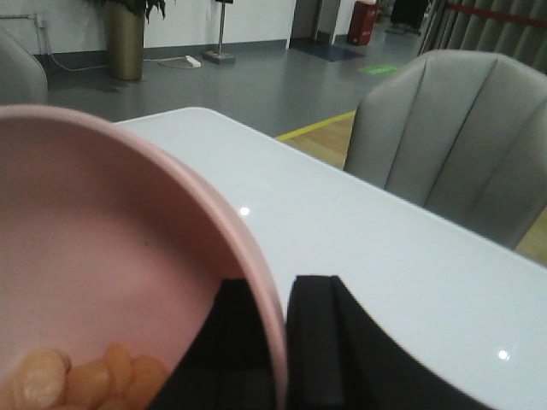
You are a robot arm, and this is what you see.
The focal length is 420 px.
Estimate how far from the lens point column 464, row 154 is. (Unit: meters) 1.047 m.
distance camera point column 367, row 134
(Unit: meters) 1.087 m.
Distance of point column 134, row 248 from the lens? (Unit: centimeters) 15.3 cm.
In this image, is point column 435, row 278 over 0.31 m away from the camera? Yes.
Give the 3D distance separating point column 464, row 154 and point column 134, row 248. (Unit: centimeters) 104.5 cm.
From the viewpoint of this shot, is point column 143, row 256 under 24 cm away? Yes.
